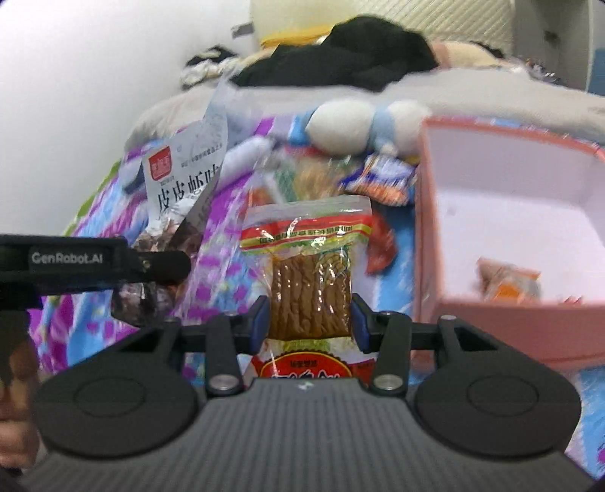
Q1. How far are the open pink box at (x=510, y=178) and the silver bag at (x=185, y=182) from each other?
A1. 452 millimetres

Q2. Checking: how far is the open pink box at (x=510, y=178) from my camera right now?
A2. 357 millimetres

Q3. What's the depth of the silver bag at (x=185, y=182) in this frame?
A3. 217 millimetres

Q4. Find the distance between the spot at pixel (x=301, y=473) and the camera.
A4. 33 millimetres

